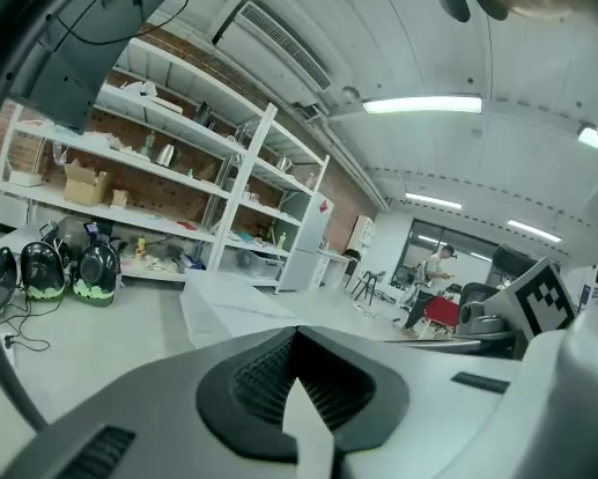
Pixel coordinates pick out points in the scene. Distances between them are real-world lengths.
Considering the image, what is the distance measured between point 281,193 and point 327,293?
2.052 meters

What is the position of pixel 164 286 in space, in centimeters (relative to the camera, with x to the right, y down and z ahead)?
(-128.2, 44.5, 139.5)

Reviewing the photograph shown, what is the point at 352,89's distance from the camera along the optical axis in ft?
4.860

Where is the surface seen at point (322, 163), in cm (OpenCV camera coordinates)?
(30.0, -98.1, 215.8)

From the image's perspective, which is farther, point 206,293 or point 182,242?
point 182,242

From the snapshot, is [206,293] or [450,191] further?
[450,191]

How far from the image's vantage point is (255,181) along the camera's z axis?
2297 mm

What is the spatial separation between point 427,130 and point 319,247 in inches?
103.82

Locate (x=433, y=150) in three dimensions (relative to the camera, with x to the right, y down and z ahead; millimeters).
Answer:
(2237, -1486, 2346)

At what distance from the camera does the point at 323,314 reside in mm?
2264

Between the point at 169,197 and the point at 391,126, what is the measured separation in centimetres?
320.1

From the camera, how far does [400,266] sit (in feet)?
16.550

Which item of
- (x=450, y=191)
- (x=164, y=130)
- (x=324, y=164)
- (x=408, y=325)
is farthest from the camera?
(x=450, y=191)

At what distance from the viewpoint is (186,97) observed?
4.424 feet

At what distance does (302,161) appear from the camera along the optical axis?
2386 millimetres

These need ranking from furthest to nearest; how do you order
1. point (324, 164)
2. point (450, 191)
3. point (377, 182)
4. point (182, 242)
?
point (377, 182), point (450, 191), point (324, 164), point (182, 242)

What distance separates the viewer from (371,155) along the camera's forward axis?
131.70 inches

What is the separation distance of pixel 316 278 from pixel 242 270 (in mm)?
1430

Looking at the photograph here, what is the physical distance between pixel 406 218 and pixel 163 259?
600.4cm

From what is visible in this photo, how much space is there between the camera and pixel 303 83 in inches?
66.22

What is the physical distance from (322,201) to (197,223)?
1.662m

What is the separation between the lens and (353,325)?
7.161ft
